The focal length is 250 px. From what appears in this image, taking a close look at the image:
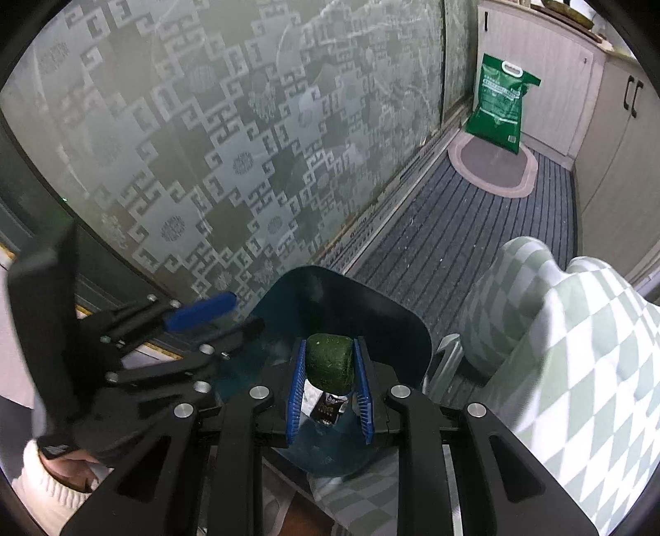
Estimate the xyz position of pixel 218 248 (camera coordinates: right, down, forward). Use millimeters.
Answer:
(-141, -38, 298)

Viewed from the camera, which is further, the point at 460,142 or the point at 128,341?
the point at 460,142

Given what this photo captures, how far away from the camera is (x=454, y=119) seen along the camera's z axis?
0.783 metres

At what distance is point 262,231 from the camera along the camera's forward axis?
35.0 cm

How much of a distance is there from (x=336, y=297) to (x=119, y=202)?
302 millimetres

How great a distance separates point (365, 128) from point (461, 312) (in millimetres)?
358

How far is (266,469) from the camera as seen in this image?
39.1cm

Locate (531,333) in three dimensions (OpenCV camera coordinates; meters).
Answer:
(0.113, 0.031, 0.105)

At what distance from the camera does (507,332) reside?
157 mm

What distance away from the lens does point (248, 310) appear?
1.349ft

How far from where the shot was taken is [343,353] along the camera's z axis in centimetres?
11.1

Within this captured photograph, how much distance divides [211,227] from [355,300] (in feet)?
0.687

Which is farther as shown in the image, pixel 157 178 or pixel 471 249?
pixel 471 249

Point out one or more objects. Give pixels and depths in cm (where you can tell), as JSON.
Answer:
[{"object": "green bag", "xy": [500, 105], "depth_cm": 68.8}, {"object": "striped floor mat", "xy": [474, 230], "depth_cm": 64.7}, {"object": "dark teal bin", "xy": [371, 305], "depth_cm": 32.9}, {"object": "patterned frosted glass door", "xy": [206, 144]}, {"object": "green-and-white checked cloth", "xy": [578, 351]}, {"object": "oval rug", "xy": [490, 164], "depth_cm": 77.3}]

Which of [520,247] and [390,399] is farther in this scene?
[520,247]

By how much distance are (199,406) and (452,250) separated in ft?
2.250

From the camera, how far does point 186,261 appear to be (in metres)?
0.267

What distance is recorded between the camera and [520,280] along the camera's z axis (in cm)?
14.9
